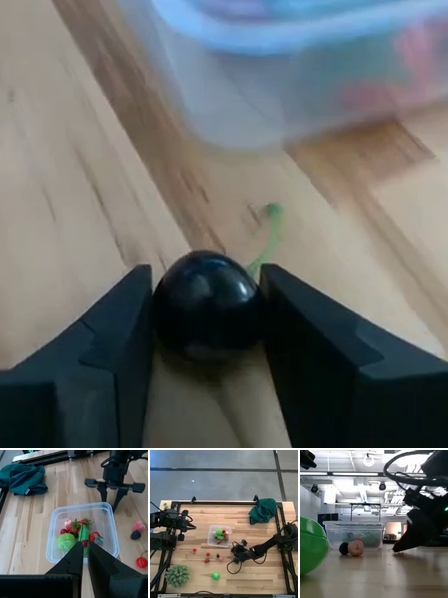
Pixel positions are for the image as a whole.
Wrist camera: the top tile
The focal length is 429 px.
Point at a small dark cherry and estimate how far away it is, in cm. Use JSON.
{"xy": [205, 308], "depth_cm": 9.1}
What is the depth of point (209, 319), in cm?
9.1
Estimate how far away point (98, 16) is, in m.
0.179
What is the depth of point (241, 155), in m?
0.138
